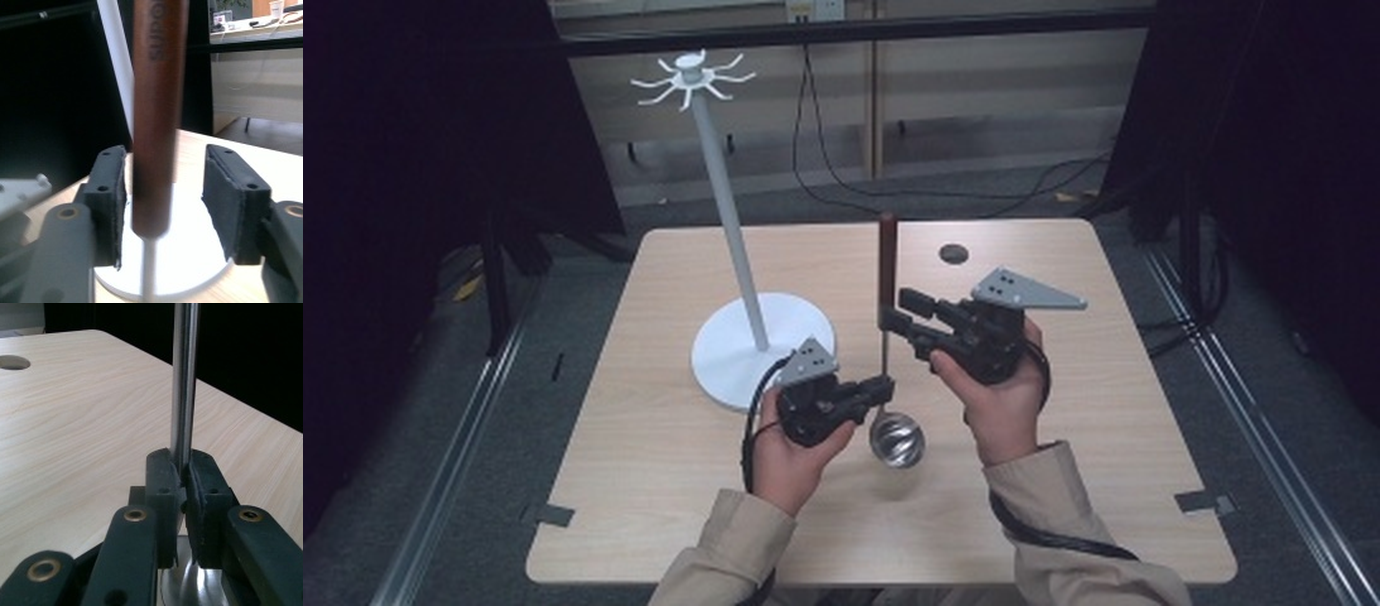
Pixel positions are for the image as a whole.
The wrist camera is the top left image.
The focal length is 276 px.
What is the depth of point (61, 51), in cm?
78.9
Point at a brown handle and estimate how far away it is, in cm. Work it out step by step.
Pixel: (158, 114)
Endpoints: (134, 118), (178, 120)
Apparent size = sqrt((178 - 134)^2 + (120 - 118)^2) = 44 px
True size ≈ 1.5 cm
Depth = focal length * true size / apparent size = 276 * 1.5 / 44 = 9.4 cm
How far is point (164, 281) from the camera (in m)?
0.304
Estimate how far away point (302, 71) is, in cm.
128.6
